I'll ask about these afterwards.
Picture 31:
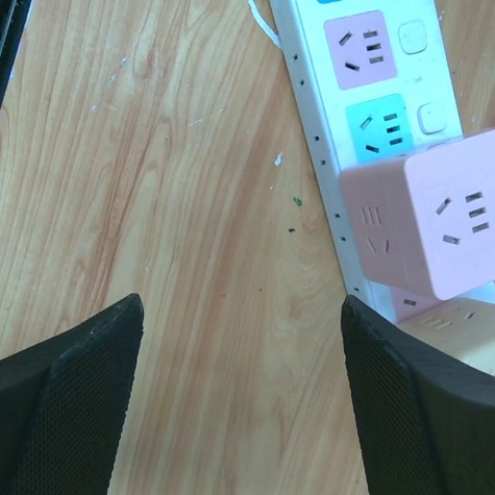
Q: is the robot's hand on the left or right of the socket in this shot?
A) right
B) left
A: B
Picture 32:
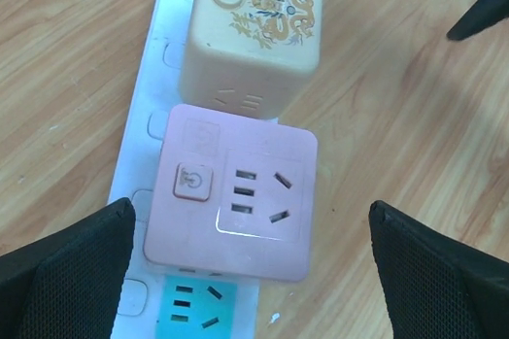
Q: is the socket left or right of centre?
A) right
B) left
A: B
